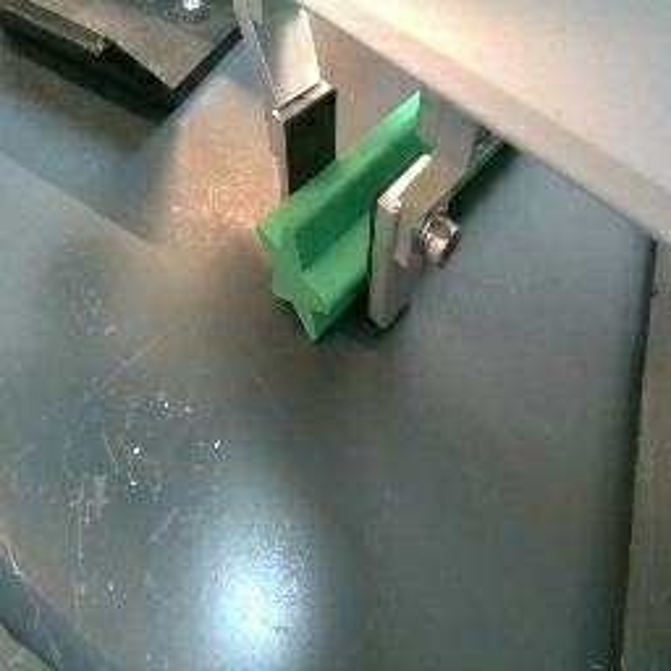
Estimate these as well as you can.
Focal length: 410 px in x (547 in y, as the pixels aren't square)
Relative to the camera, the point at (203, 108) sits at a depth of 192 millimetres.
The point at (192, 321) lies at roughly 142 millimetres from the camera.
Of the point at (617, 480) and the point at (43, 77), the shallower in depth is the point at (617, 480).
The camera is separated from the point at (294, 53) by 128 millimetres.
From the viewpoint of this photo, the point at (632, 541) is 106 millimetres away.
The camera's distance to the point at (538, 197) comes out to 172 millimetres.
